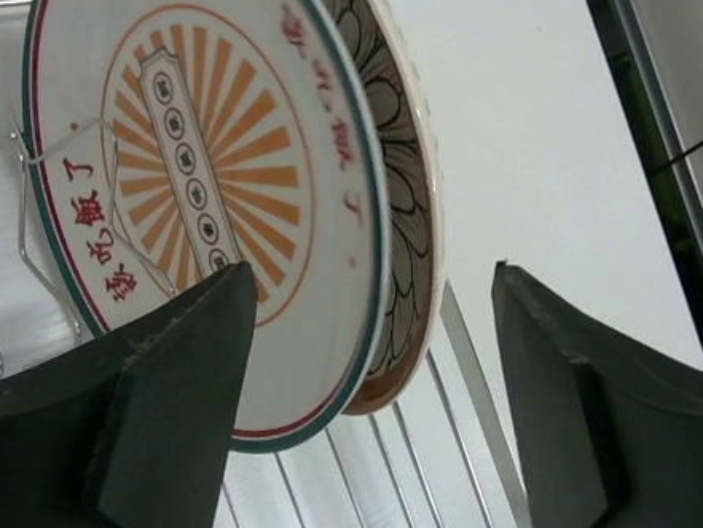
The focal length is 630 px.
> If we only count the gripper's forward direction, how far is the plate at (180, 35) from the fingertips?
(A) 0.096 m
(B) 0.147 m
A
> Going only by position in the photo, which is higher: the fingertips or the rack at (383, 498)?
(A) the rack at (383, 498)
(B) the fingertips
B
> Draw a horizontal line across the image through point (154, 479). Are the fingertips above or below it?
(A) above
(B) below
A
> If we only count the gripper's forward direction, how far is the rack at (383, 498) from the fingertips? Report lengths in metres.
0.018 m
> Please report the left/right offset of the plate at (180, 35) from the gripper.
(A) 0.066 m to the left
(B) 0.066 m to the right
A
